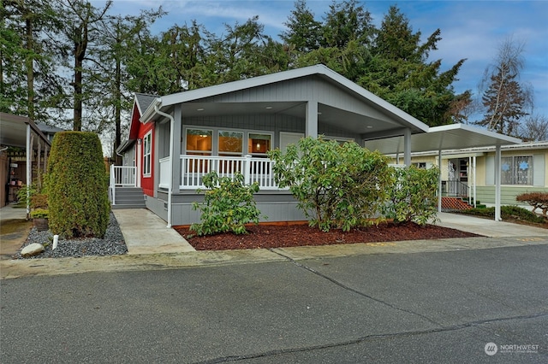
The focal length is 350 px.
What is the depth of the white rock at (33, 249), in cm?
563.7
